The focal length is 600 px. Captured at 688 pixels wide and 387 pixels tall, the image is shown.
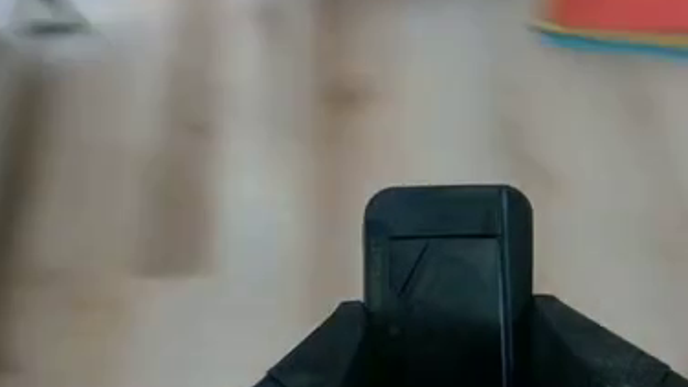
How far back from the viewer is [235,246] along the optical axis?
345 millimetres

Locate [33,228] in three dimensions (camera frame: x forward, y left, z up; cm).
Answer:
(38.4, 19.0, -2.2)

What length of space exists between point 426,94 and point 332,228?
4.04 inches

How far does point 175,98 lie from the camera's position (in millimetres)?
411

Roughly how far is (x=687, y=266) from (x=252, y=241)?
0.761 ft

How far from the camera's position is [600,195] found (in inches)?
12.14

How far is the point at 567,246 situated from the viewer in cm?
29.9

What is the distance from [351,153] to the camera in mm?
358

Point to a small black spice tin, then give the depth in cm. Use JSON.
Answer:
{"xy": [448, 347], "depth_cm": 9.2}

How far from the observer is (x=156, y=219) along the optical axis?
366mm

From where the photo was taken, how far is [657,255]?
11.27 inches

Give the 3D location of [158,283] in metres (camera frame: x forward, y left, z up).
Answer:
(0.344, 0.104, -0.051)

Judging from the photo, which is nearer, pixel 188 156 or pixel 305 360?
pixel 305 360

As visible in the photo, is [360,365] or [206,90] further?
[206,90]

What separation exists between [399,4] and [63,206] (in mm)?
253

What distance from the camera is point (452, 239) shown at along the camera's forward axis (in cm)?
9.7

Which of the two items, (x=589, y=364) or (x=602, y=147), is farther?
(x=602, y=147)
